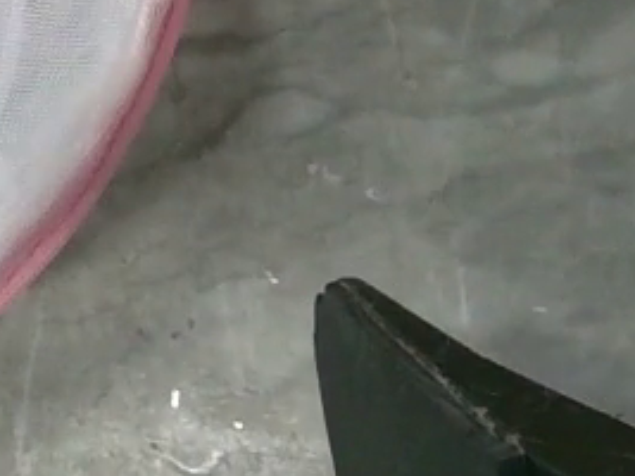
Prompt: Which is farther away in this picture, point (353, 248) or point (522, 451)?
Response: Point (353, 248).

Prompt: How far apart, point to point, are point (353, 248) and point (522, 451)? Report lengths in metres.
Response: ~0.097 m.

Prompt: Can you tell how far point (217, 308) is from the camera? Report lengths in metres.
Response: ~0.193 m.

Prompt: How far back is point (120, 436) relative to point (412, 34), as seen by the camera? Report lengths in metres.
Response: ~0.031 m.

